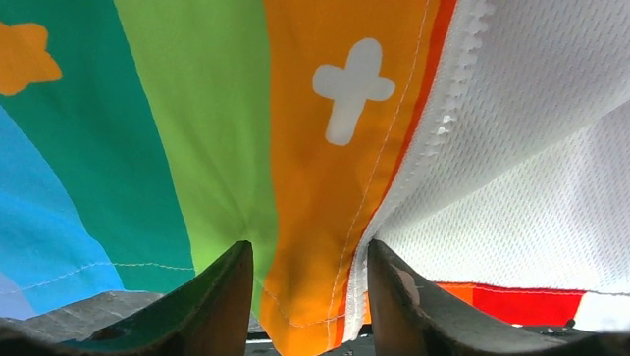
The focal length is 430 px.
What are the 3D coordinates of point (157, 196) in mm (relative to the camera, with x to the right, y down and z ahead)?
(-52, 6, 140)

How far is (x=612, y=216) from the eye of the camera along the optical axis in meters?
0.13

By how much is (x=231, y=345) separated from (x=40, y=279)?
0.10m

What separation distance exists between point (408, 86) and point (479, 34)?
0.02 metres

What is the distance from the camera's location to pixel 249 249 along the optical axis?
0.14 meters

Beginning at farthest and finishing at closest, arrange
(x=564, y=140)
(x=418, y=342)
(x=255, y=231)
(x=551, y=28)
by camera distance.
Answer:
(x=255, y=231) > (x=564, y=140) > (x=551, y=28) > (x=418, y=342)

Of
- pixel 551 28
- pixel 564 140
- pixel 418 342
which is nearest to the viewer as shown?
pixel 418 342

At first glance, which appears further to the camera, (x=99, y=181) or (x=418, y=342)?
(x=99, y=181)

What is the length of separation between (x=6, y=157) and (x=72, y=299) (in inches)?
2.94

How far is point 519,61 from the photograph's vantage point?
104 millimetres

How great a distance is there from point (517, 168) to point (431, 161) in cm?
2.8

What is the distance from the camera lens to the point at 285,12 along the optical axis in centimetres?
9.9

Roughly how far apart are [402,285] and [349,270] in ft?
0.15

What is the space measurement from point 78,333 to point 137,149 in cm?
15.5

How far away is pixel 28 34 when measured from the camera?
0.10 meters

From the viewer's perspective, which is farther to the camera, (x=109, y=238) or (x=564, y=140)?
(x=109, y=238)

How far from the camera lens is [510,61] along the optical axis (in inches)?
4.11

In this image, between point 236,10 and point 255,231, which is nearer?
point 236,10

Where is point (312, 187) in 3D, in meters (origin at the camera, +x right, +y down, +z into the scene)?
(-0.001, 0.003, 0.127)

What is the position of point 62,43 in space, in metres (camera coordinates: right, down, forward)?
(-0.063, -0.033, 0.106)

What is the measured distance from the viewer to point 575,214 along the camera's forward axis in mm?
133

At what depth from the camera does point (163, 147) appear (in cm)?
12.8

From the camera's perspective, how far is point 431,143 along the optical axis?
11.9cm
